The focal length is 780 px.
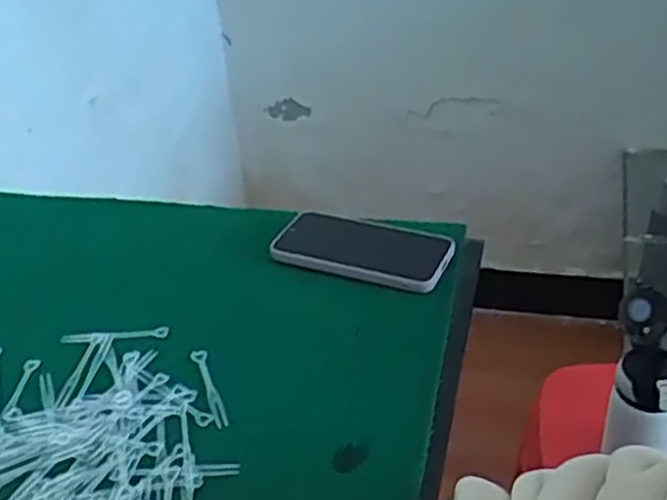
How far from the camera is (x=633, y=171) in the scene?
4.650ft

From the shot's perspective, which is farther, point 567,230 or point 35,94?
point 567,230

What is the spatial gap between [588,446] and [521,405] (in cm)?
60.3

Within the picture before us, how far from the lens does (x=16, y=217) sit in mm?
781

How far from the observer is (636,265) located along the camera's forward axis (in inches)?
62.33

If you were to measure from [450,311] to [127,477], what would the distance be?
0.909 feet

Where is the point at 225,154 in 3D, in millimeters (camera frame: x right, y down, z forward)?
(-221, -196, 1601)

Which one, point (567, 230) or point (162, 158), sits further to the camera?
point (567, 230)

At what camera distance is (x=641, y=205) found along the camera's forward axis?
1.455m

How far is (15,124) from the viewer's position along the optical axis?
3.448 ft

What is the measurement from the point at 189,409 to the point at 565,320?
51.03 inches

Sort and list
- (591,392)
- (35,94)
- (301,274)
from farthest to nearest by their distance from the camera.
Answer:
(35,94)
(591,392)
(301,274)

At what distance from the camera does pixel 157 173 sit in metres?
1.423

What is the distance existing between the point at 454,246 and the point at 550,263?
40.39 inches

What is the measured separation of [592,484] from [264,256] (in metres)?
0.395

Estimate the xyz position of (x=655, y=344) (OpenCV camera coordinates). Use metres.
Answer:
(0.332, 0.097, 0.787)

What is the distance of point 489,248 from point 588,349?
33.1cm

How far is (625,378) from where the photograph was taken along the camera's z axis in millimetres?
765

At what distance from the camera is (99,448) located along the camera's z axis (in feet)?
1.751

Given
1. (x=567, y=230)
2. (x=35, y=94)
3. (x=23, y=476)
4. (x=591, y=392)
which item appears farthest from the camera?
(x=567, y=230)

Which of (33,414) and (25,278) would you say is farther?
(25,278)

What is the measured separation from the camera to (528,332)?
1737 mm

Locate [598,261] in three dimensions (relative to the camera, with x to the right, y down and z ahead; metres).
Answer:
(0.560, 0.024, 1.619)
